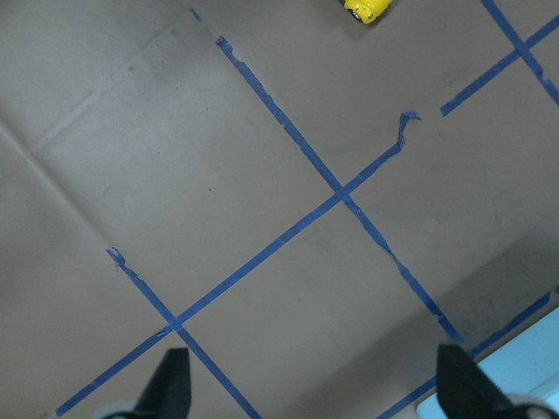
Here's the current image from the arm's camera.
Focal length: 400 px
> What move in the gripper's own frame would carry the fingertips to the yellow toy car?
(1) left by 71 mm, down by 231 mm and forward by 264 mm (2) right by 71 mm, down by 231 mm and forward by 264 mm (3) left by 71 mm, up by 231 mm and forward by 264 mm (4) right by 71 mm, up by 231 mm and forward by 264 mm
(4) right by 71 mm, up by 231 mm and forward by 264 mm
